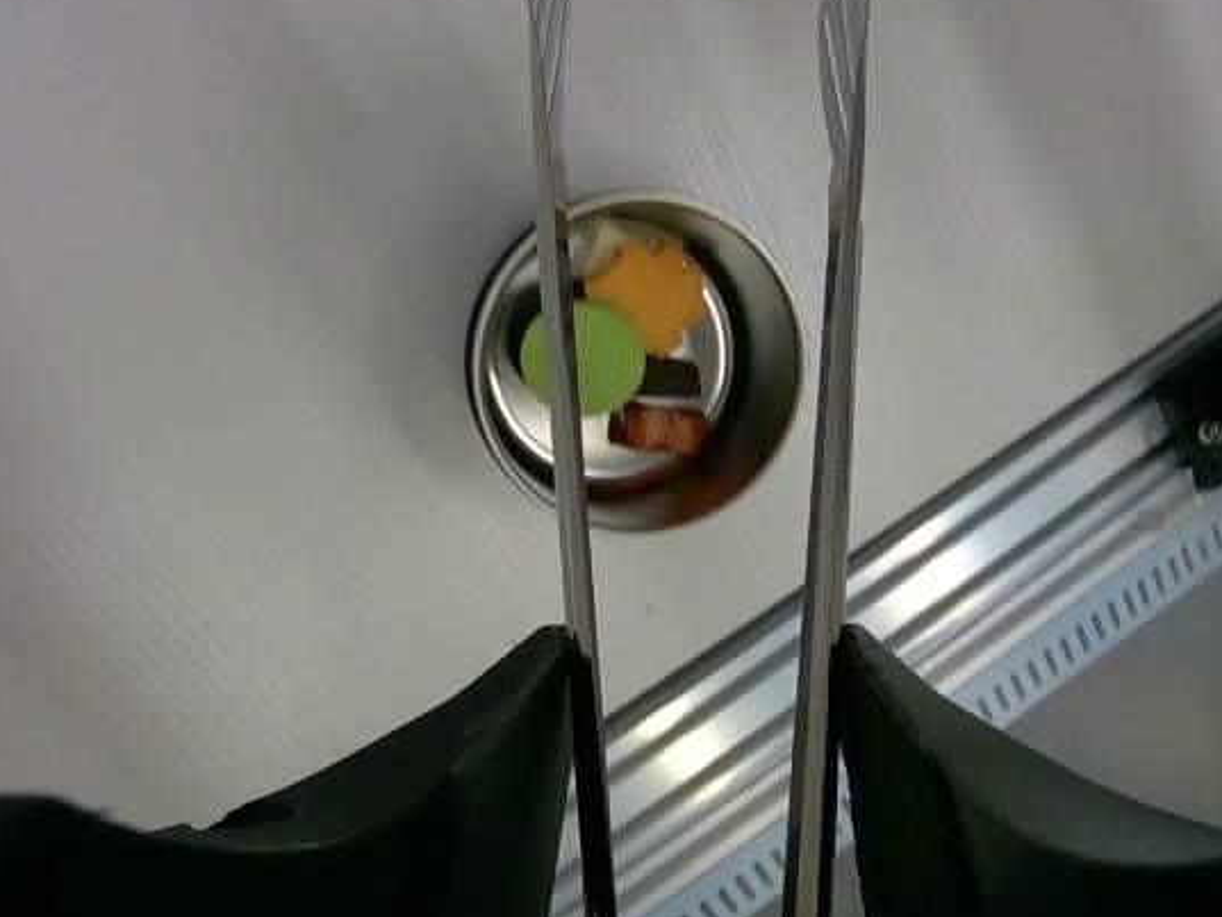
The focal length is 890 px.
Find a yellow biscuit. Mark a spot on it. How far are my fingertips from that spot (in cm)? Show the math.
Where the fingertips would meet: at (700, 646), depth ≈ 14.9 cm
Yellow biscuit: at (649, 281), depth ≈ 32.2 cm
Forward = object depth - fingertip depth = 32.2 - 14.9 = 17.3 cm
Right of the fingertips ≈ -1.7 cm
Down from the fingertips ≈ -11.0 cm
Total distance = √(forward² + right² + down²) = √(17.3² + (-1.7)² + (-11.0)²) = 20.6 cm
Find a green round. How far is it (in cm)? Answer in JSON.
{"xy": [608, 342], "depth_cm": 32.4}
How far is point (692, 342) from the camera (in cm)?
35.8
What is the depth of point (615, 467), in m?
0.36
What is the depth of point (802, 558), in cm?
41.1
